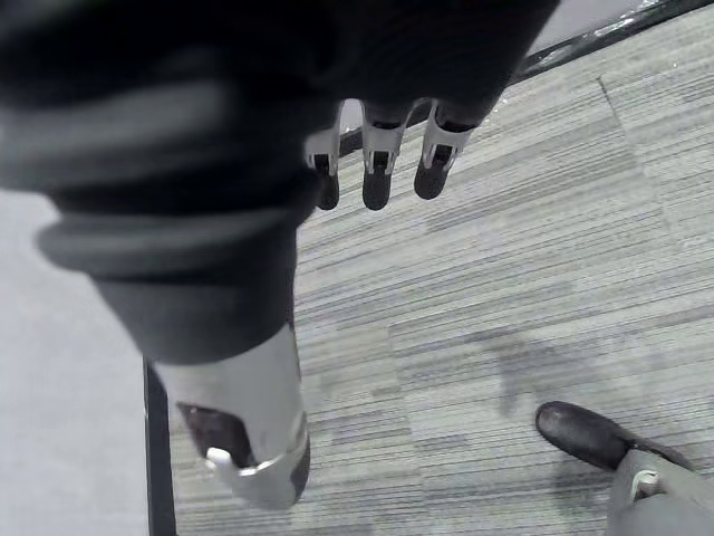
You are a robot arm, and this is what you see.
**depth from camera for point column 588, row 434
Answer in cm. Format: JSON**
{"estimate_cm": 48.3}

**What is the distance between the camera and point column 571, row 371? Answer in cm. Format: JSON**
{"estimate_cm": 52.3}

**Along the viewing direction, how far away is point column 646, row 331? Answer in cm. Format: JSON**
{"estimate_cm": 49.9}

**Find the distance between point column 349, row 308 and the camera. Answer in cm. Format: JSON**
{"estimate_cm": 70.2}

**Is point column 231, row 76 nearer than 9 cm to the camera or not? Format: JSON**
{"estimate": true}

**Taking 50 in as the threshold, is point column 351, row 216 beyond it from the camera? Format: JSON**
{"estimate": false}

